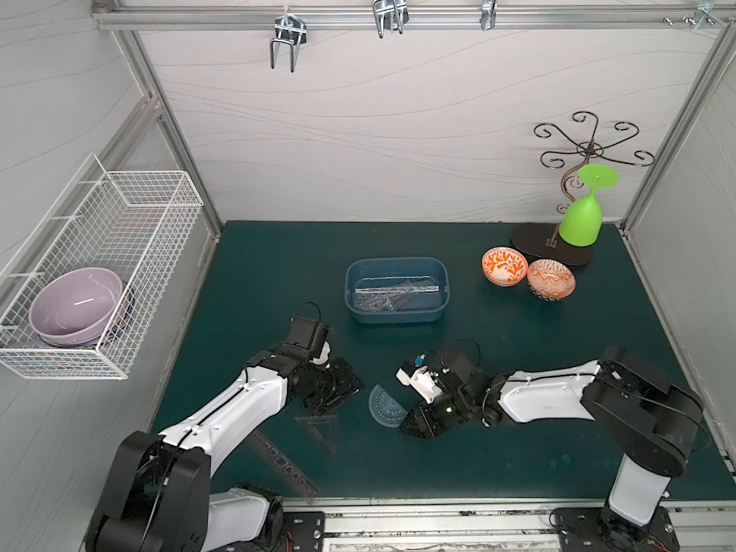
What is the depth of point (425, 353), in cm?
84.1
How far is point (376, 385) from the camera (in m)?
0.929
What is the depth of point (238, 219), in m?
1.232
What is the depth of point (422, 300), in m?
1.075
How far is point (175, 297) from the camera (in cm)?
108.8
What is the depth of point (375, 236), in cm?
122.0
